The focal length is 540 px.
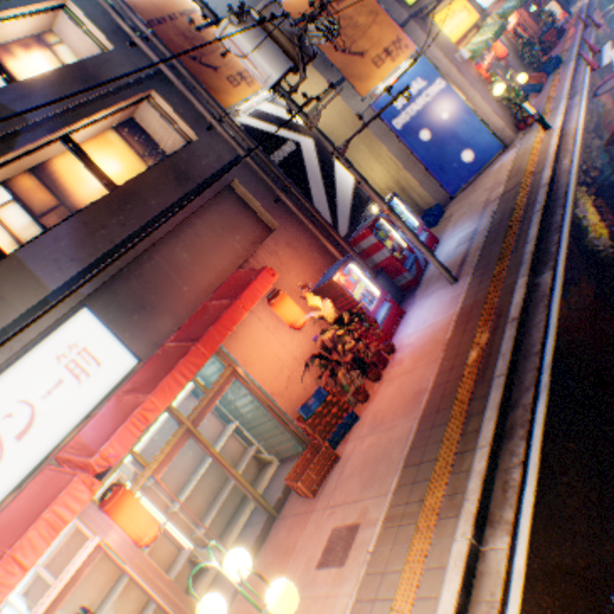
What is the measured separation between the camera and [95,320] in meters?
9.92

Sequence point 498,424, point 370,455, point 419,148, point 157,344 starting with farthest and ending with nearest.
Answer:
point 419,148 → point 157,344 → point 370,455 → point 498,424

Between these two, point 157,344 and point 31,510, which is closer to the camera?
point 31,510

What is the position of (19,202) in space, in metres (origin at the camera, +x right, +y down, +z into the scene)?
(-5.87, -2.16, 10.62)

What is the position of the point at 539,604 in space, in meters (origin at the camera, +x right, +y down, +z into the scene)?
(2.23, 2.80, 5.77)

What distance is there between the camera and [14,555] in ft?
23.0

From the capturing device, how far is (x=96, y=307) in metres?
10.1

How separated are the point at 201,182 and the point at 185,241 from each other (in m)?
1.59

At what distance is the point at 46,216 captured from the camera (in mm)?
10876

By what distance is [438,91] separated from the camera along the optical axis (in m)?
18.0

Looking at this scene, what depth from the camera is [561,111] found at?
17211mm

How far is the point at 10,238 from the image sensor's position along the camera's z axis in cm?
1028

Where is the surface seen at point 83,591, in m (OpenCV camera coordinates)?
(-3.82, 4.72, 9.92)

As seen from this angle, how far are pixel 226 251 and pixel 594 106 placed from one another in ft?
39.6

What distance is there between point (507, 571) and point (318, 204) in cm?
1012

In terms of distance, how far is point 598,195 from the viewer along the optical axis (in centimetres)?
1125

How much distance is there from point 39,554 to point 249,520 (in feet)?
16.3

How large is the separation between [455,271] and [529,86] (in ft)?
44.3

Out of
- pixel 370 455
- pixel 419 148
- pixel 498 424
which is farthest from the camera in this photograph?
pixel 419 148

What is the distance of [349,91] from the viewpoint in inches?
703

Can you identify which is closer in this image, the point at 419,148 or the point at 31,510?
the point at 31,510

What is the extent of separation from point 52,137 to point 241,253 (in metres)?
4.81
